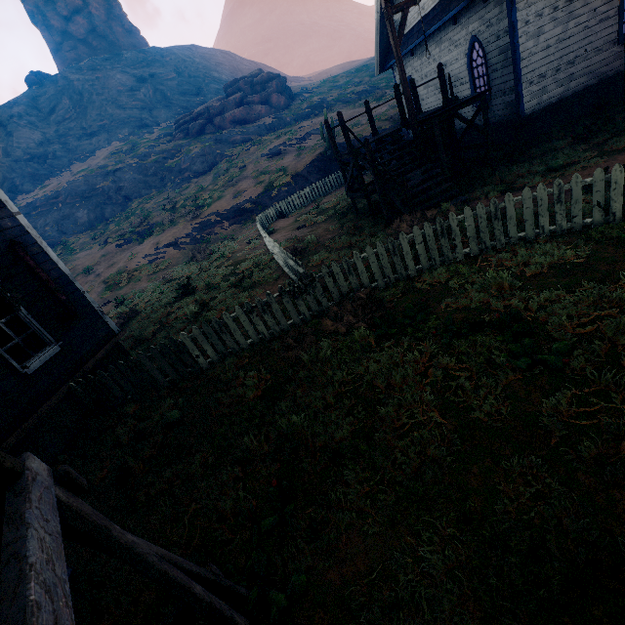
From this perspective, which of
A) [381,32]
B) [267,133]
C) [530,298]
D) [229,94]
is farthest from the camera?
[229,94]

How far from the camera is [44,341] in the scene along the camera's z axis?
6723 mm

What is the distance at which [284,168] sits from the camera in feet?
83.6

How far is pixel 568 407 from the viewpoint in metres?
3.17

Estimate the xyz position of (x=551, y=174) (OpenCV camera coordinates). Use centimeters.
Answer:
(627, -363, 820)

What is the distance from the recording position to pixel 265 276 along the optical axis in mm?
10672

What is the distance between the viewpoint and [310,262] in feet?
33.9

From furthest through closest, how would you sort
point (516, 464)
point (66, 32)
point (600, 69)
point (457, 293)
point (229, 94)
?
point (66, 32)
point (229, 94)
point (600, 69)
point (457, 293)
point (516, 464)

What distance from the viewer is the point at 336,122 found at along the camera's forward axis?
3250 cm

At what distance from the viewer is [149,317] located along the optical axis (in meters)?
12.5

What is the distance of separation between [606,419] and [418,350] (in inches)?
86.5

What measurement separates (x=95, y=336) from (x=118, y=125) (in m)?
60.7

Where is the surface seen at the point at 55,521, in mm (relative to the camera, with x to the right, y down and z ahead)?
(-1119, 911, 1359)

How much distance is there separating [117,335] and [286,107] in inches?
1837

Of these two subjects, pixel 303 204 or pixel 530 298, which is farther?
pixel 303 204

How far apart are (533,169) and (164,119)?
198 feet

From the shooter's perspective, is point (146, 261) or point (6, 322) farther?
point (146, 261)

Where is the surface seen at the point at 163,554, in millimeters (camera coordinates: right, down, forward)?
(-1037, 1683, 2176)

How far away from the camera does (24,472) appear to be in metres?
1.53

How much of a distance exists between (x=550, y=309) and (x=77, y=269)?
33.3m

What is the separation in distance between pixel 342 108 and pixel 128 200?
28.2 m

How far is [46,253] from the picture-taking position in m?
7.34

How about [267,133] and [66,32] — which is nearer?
[267,133]
